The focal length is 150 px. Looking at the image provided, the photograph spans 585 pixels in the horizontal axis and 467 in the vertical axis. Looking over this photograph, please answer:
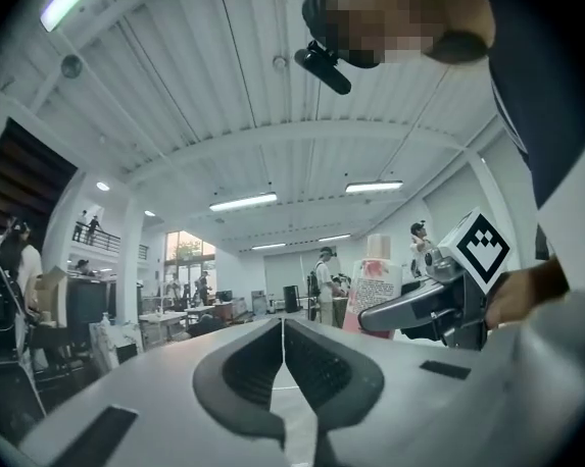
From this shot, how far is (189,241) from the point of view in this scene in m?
4.027

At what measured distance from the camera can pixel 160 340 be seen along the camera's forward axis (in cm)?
173.6

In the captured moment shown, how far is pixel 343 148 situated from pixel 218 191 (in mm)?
2249

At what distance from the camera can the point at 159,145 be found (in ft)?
4.674

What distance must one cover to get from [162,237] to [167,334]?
290.2cm

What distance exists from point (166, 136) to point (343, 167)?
2.704 m

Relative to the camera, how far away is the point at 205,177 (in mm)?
2248

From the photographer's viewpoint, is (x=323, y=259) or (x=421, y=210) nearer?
(x=323, y=259)

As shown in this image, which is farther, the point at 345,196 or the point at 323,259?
the point at 345,196

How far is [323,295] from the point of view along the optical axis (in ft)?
7.348

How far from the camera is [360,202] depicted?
141.15 inches

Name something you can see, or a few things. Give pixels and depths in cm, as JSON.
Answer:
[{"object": "bottle", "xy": [371, 291], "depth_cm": 16.9}]

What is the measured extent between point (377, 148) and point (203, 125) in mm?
2526

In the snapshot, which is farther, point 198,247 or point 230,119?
point 198,247

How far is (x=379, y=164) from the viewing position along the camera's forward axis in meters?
2.632

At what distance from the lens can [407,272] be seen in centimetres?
356.5

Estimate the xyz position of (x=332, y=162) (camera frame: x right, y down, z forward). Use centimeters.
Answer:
(67.5, -119.9, 248.0)

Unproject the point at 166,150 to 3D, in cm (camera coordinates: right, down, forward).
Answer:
(-160.7, -112.4, 153.8)
